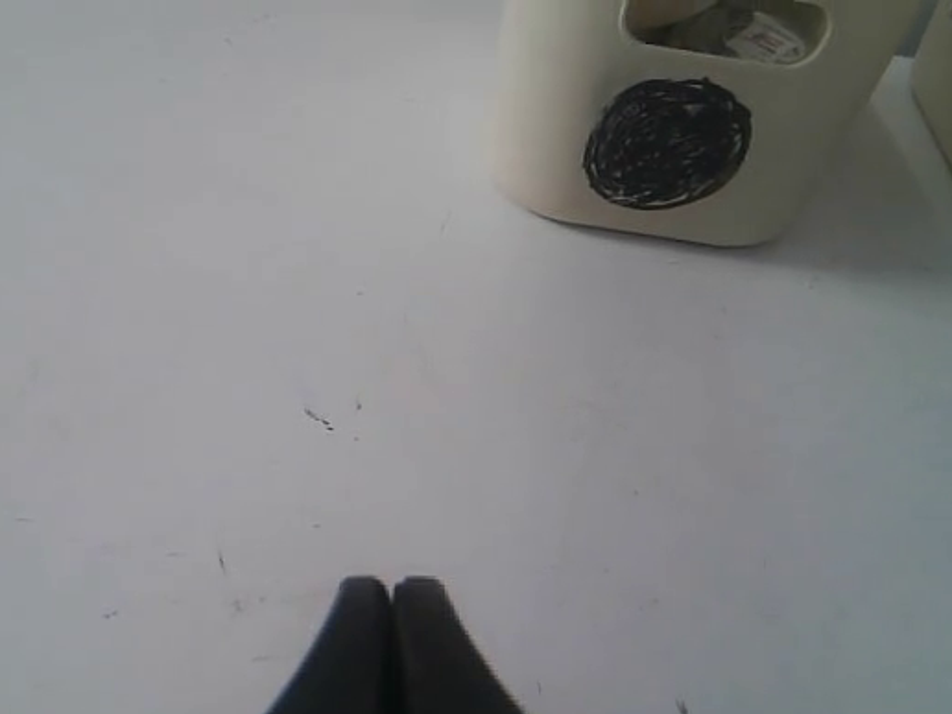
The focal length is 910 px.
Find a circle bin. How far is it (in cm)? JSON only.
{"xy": [635, 128], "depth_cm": 35.7}
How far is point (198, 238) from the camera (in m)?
0.385
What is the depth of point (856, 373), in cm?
36.2
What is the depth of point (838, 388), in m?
0.355
